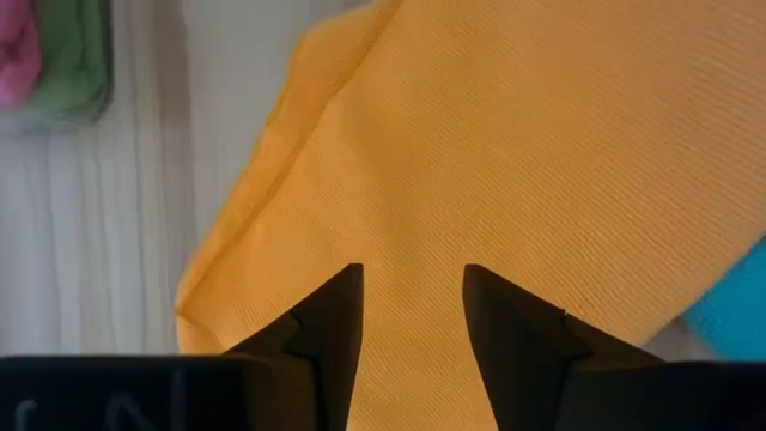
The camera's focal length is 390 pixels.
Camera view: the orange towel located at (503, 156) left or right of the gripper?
Right

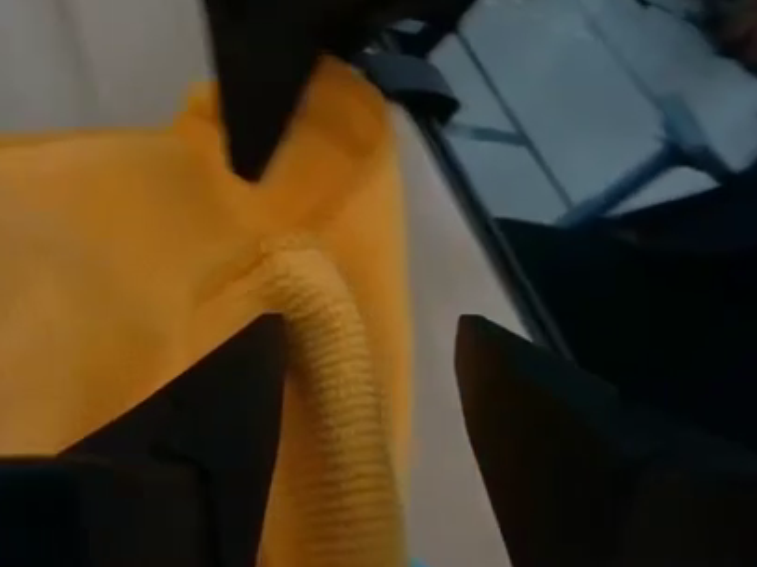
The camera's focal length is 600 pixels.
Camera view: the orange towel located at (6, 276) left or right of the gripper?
Left

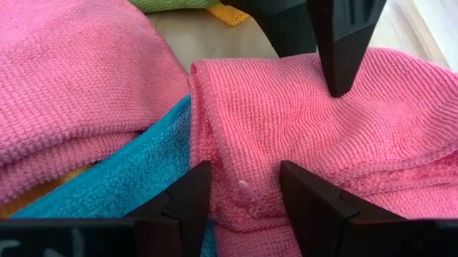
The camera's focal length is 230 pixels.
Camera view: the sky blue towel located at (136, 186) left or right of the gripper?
Left

